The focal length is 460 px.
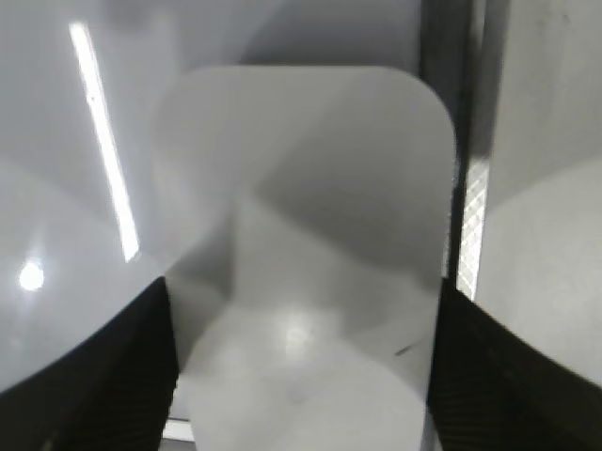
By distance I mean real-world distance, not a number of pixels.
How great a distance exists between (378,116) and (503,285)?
77 millimetres

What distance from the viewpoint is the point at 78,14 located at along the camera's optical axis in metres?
0.11

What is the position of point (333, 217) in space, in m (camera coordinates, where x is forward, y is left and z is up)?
(0.094, -0.006, -0.002)

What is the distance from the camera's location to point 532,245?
0.421 ft

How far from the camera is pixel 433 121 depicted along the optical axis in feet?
0.28

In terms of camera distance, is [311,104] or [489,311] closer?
[311,104]

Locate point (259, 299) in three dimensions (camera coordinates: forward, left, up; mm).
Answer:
(102, 10, -20)

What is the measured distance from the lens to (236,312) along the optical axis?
10.4 centimetres

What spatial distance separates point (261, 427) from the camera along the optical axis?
11.7 centimetres

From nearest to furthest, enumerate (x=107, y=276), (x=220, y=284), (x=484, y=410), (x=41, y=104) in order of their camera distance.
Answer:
(x=484, y=410)
(x=220, y=284)
(x=41, y=104)
(x=107, y=276)

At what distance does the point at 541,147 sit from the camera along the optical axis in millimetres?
116

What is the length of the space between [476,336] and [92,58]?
4.35 inches

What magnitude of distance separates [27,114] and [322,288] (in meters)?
0.10

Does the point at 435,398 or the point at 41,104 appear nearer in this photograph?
the point at 435,398

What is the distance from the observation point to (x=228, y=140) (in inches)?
3.65

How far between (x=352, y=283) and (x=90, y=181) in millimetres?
84

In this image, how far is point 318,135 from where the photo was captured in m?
0.09

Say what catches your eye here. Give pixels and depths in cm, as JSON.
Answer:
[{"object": "eraser", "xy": [301, 217], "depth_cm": 9.5}]
